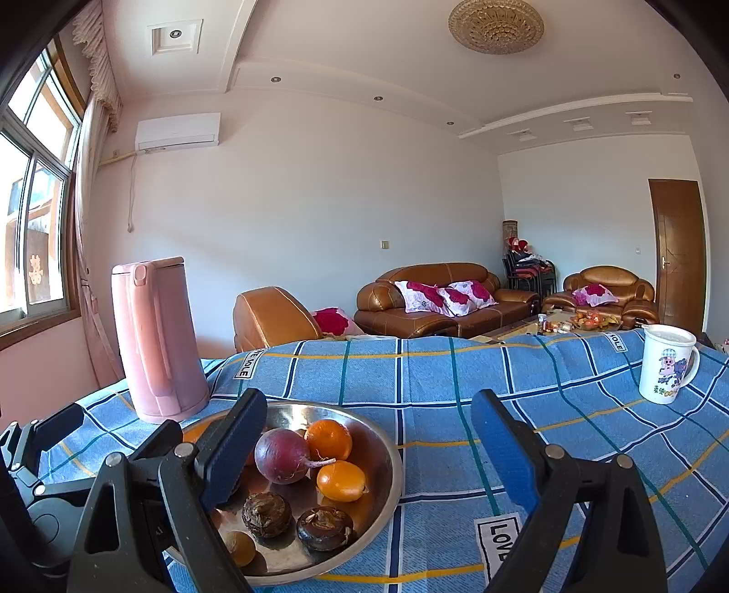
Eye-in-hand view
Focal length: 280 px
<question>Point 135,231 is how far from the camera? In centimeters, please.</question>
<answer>The depth is 167.1 cm.</answer>
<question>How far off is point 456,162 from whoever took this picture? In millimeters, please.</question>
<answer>Maybe 3473 mm.</answer>
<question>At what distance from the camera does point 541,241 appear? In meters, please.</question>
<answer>Maybe 3.658 m.</answer>
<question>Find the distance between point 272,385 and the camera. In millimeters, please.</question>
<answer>Depth: 384 mm.</answer>
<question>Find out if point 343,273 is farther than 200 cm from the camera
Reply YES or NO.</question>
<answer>YES.</answer>
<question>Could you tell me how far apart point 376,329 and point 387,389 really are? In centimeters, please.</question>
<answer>208.2 cm</answer>
